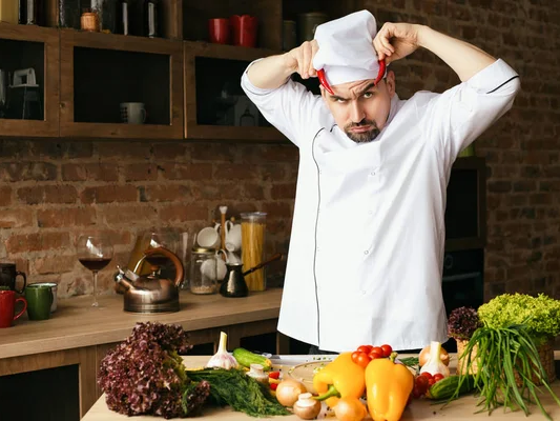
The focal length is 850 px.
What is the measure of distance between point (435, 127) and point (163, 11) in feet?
4.73

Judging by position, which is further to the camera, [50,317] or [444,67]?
[444,67]

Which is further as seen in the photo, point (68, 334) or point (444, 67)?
point (444, 67)

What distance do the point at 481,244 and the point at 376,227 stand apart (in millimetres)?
2044

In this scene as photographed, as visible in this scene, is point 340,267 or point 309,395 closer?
point 309,395

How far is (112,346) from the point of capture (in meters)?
2.97

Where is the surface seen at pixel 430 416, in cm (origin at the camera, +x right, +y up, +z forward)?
(31, -43, 178)

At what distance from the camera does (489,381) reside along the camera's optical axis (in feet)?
6.08

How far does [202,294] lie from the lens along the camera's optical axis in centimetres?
374

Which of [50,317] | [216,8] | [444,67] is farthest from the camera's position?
[444,67]

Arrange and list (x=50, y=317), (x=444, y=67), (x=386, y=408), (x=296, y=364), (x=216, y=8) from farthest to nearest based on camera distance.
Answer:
(x=444, y=67), (x=216, y=8), (x=50, y=317), (x=296, y=364), (x=386, y=408)

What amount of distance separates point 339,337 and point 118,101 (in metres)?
1.36

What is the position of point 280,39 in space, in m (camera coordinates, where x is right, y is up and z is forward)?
(0.00, 0.78, 3.90)

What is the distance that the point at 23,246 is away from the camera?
11.3 feet

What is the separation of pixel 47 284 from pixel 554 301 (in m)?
1.96

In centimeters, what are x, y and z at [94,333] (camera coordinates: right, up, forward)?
(-64, -42, 290)

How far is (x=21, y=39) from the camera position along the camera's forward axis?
3.03 meters

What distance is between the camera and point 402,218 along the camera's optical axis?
8.65 feet

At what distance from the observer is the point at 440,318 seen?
2666mm

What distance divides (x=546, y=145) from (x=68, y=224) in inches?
130

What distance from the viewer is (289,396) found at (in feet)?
5.89

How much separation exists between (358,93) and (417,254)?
526 mm

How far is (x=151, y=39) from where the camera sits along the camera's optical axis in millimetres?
3420
